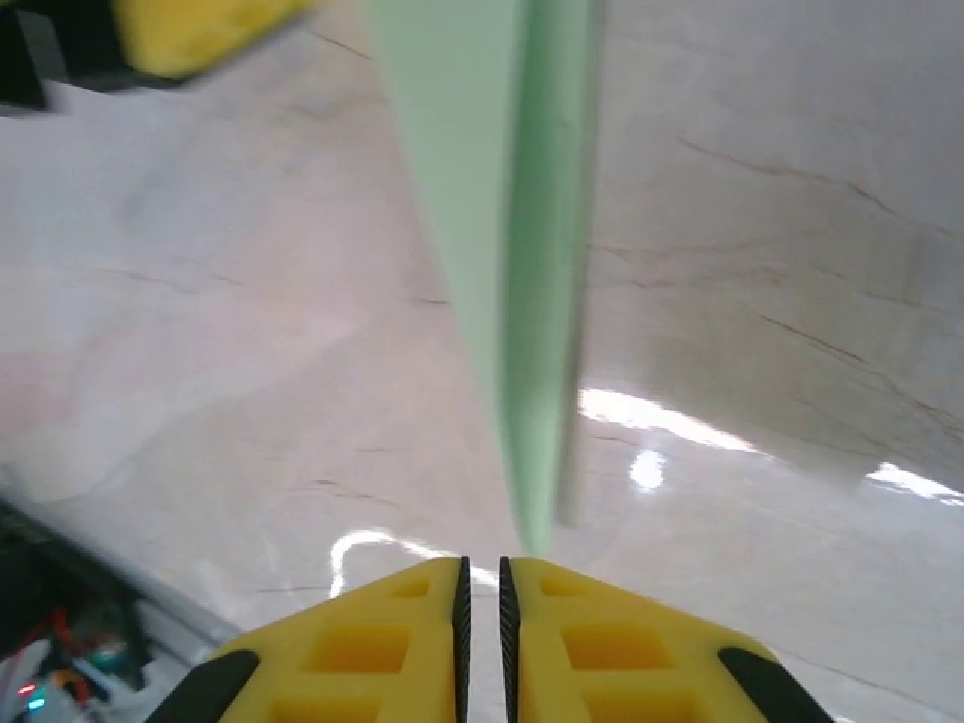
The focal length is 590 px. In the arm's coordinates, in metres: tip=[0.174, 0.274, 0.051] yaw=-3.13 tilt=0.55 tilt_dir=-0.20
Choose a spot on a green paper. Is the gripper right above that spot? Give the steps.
Green paper: pixel (487, 79)
Where the gripper would land: (593, 456)
Gap right in the image ~ -0.026 m
Gap up in the image ~ 0.078 m
Image right, in the arm's axes = (cos(yaw), sin(yaw)) = (cos(-3.13), sin(-3.13)) = (-1.000, -0.012)
Image up, in the arm's axes = (-sin(yaw), cos(yaw)) = (0.012, -1.000)
Move = gap right * image right + gap up * image up = -0.026 * (-1.000, -0.012) + 0.078 * (0.012, -1.000) = (0.027, -0.078) m
New position = tip + move = (0.174, 0.274) + (0.027, -0.078) = (0.201, 0.196) m
Distance to move = sqrt(0.027**2 + (-0.078)**2) = 0.083 m
Lined up (within 0.02 m)? 0.083 >= 0.02, so no
